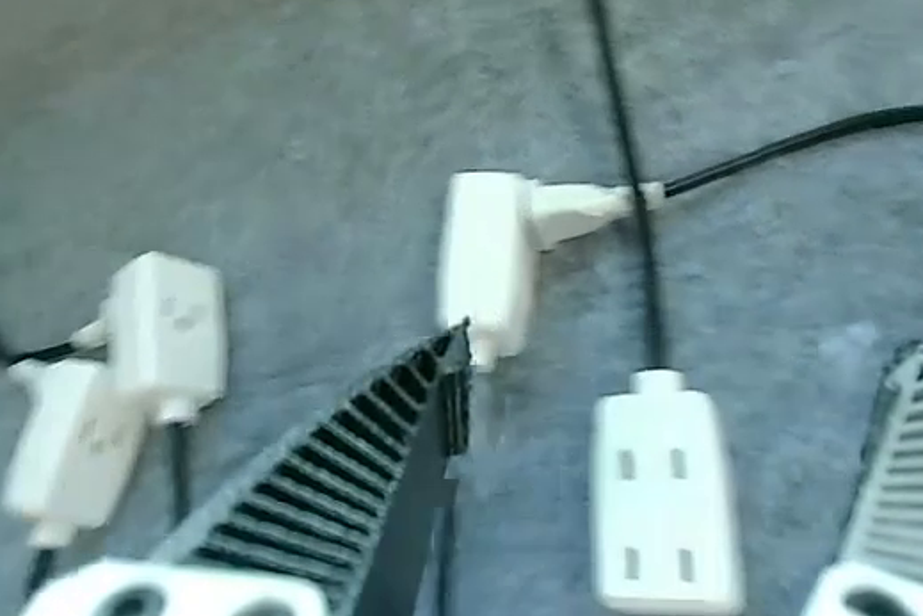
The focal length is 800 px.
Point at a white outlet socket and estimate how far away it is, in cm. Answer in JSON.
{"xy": [657, 501], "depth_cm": 20.0}
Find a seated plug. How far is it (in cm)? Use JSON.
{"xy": [585, 209], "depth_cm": 26.5}
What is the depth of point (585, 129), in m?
0.297
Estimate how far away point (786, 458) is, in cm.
20.9
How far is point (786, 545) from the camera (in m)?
0.199
